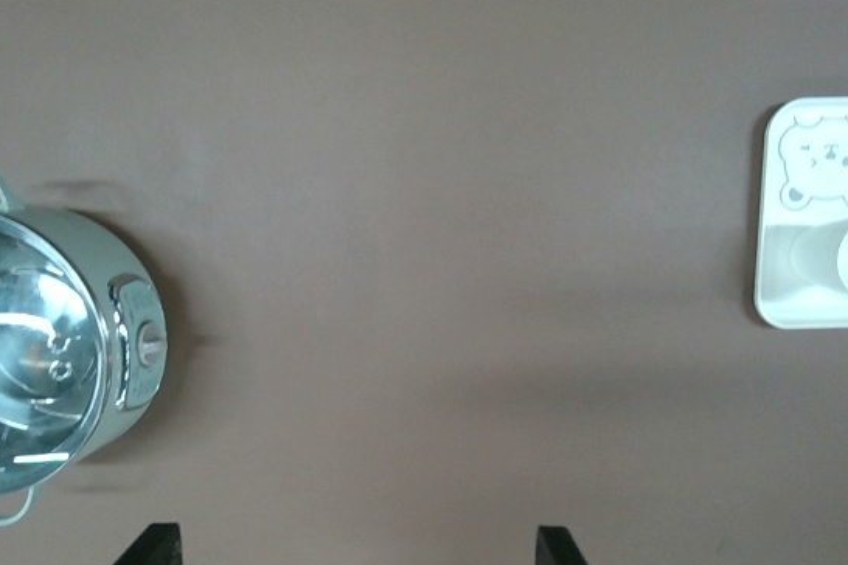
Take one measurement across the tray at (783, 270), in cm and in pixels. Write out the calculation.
Real size ≈ 22.3 cm
Edges: (820, 98), (820, 328)
Apparent size = 328 - 98 = 230 px
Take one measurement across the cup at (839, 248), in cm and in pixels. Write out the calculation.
Real size ≈ 6.1 cm
Edges: (839, 222), (839, 291)
Apparent size = 291 - 222 = 69 px
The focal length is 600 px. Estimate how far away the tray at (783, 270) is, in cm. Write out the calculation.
Depth = focal length · real size / apparent size = 600 · 22.3 / 230 = 58.2 cm
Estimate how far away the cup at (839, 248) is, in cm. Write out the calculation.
Depth = focal length · real size / apparent size = 600 · 6.1 / 69 = 53.0 cm
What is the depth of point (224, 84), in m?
0.586
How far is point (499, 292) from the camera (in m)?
0.611
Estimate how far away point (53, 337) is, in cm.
55.5
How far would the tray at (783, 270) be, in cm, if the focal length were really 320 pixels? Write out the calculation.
Depth = focal length · real size / apparent size = 320 · 22.3 / 230 = 31.0 cm
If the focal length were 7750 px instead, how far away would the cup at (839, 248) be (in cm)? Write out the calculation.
Depth = focal length · real size / apparent size = 7750 · 6.1 / 69 = 685.1 cm
